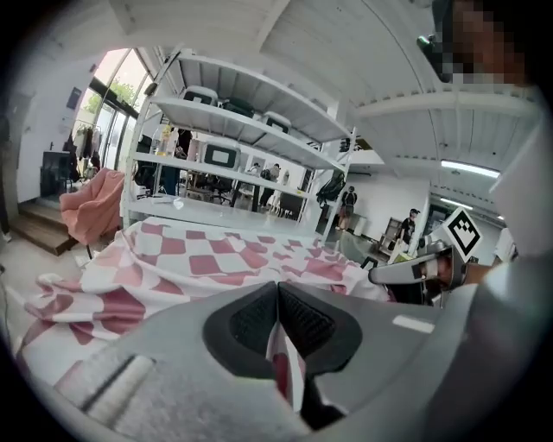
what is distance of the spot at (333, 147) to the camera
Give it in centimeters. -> about 175.8 centimeters
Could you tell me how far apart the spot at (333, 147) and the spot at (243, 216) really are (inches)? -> about 66.6 inches
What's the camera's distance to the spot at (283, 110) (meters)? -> about 1.186 meters
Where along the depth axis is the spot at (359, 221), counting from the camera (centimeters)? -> about 442.1 centimeters
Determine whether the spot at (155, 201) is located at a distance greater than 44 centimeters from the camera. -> yes
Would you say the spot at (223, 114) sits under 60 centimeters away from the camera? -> no
